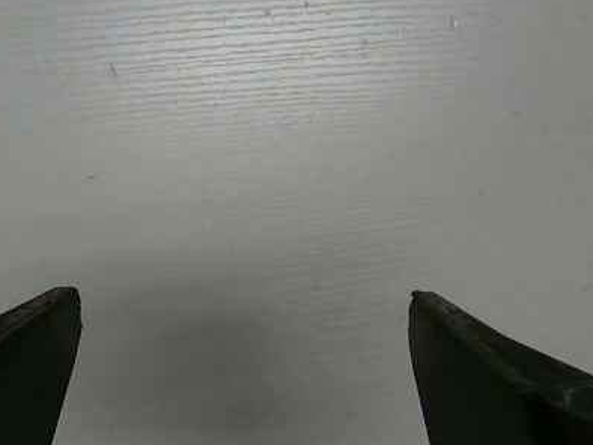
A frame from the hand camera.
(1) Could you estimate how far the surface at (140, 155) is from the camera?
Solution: 0.286 m.
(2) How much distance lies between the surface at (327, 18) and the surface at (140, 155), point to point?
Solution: 0.112 m.
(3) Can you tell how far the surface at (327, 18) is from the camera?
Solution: 0.288 m.
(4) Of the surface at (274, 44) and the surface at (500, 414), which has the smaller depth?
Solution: The surface at (500, 414).
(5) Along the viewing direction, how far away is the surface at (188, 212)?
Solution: 0.292 m.
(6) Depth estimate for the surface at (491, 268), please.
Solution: 0.314 m.
